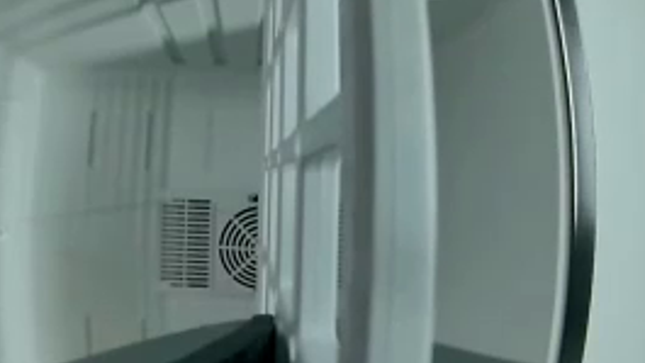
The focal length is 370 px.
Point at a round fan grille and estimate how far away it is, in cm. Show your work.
Position in the image: (237, 244)
Endpoints: (237, 213), (237, 283)
Size in pixels = 283 - 213 = 70 px
True size: about 7.1 cm
Distance = focal length * true size / size in pixels = 370 * 7.1 / 70 = 37.5 cm
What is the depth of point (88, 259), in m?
0.338
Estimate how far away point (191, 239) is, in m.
0.348
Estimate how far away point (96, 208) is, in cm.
34.5
